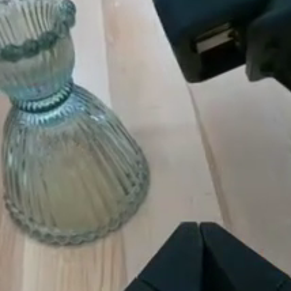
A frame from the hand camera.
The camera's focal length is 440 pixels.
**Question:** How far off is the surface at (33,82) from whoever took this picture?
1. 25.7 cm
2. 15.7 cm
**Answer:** 2.

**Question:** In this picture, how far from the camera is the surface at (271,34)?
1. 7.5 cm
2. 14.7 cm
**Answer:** 2.

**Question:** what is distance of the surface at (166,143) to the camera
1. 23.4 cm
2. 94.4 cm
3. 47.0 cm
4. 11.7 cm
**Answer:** 1.

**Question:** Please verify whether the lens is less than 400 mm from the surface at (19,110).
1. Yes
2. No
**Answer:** 1.

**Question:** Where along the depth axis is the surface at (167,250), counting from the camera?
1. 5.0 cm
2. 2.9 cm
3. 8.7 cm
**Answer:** 3.

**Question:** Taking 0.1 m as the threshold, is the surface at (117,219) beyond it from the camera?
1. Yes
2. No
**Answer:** 1.

